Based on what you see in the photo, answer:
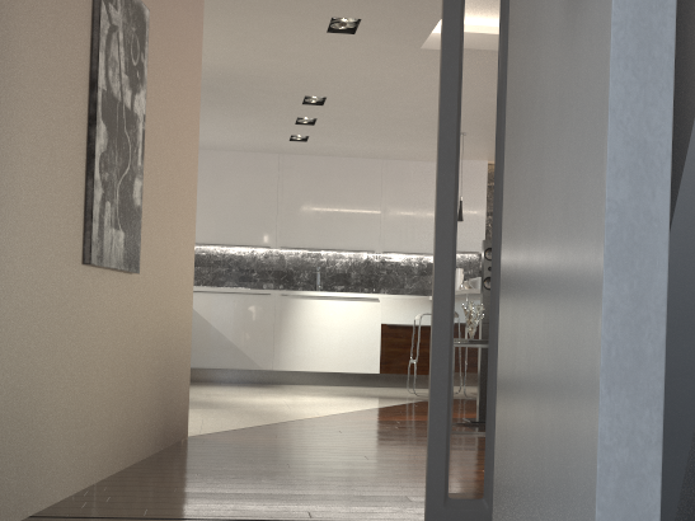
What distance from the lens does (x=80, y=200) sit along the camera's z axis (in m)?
4.13

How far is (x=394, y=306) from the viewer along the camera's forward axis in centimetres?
1196

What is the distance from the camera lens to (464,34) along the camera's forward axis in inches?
153

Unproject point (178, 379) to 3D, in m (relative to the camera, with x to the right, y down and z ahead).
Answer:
(-0.91, 0.64, 5.97)

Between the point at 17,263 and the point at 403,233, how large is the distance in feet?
29.6

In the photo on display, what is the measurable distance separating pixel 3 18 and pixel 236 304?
8535mm

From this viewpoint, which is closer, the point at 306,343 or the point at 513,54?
the point at 513,54

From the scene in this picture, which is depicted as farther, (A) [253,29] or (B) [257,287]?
(B) [257,287]

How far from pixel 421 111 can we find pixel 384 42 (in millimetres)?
2291

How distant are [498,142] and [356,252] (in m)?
8.54

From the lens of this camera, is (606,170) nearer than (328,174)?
Yes

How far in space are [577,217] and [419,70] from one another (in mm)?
7356

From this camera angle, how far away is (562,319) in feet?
2.94

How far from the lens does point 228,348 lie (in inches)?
462

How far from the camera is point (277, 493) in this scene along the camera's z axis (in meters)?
4.31

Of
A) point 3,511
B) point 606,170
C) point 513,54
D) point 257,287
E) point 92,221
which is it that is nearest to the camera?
point 606,170

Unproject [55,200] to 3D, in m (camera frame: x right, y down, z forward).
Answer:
(-1.00, -0.20, 3.84)

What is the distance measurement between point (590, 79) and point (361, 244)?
11.5 metres

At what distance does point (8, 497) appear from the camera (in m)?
3.44

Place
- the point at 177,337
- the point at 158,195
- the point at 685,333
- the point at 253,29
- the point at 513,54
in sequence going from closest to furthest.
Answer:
the point at 685,333 < the point at 513,54 < the point at 158,195 < the point at 177,337 < the point at 253,29

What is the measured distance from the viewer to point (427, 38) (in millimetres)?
7434

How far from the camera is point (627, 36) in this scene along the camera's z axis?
71 centimetres

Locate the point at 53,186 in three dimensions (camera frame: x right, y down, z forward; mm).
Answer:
(-997, -251, 3823)
